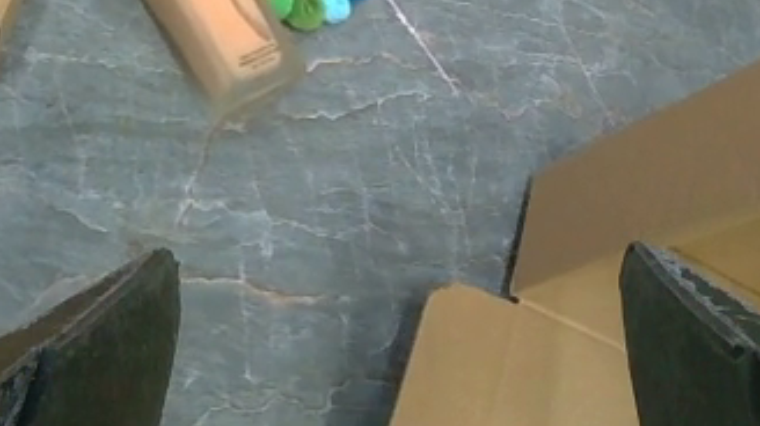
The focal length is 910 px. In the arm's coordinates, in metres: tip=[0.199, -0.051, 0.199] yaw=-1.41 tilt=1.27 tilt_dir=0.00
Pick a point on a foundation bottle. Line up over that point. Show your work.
Foundation bottle: pixel (207, 8)
Where the gripper would land: (141, 386)
Gap right in the picture: about 0.003 m
Gap up in the picture: about 0.131 m
Picture right, in the arm's axes = (cos(yaw), sin(yaw)) = (cos(-1.41), sin(-1.41)) = (0.160, -0.987)
Picture up, in the arm's axes = (-sin(yaw), cos(yaw)) = (0.987, 0.160)
Move = gap right * picture right + gap up * picture up = 0.003 * (0.160, -0.987) + 0.131 * (0.987, 0.160) = (0.130, 0.018) m
Goal = tip + move = (0.199, -0.051) + (0.130, 0.018) = (0.329, -0.033) m
Length of the move = sqrt(0.130^2 + 0.018^2) = 0.131 m
Already lined up (within 0.02 m)? 0.131 >= 0.02, so no
